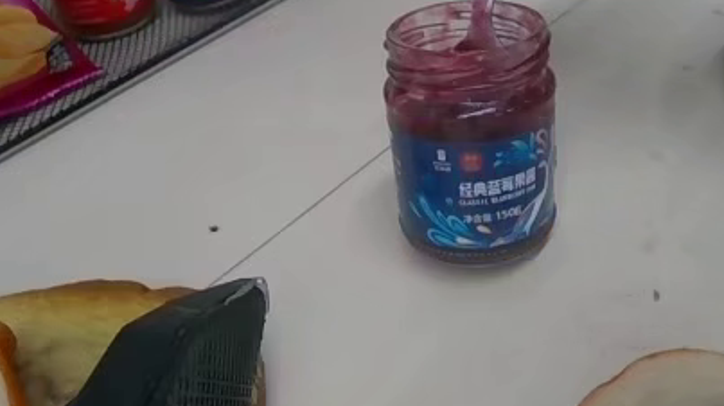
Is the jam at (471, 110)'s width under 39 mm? nope
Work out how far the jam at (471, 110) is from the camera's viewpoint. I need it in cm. 21.3
